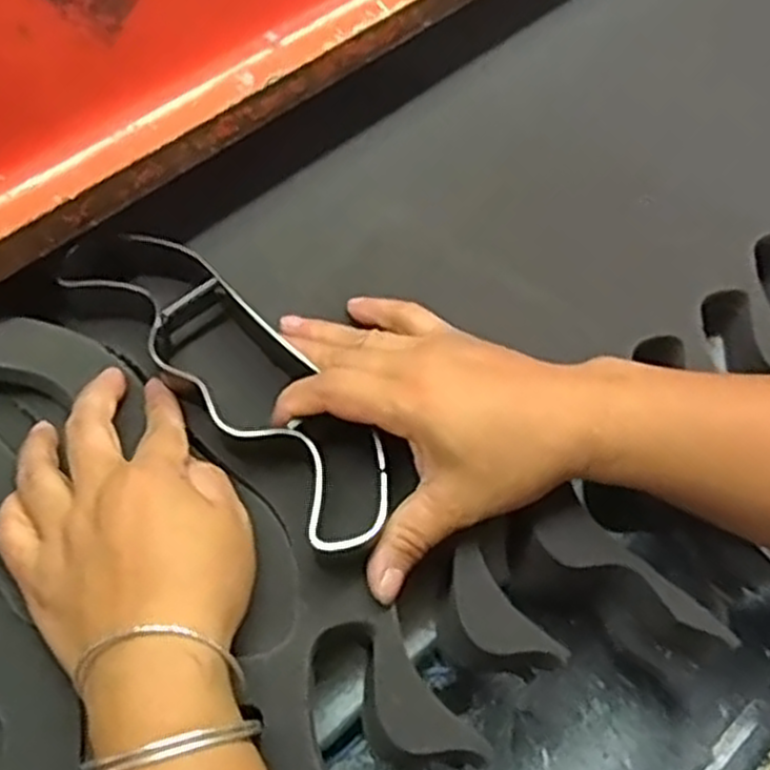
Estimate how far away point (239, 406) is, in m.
0.384
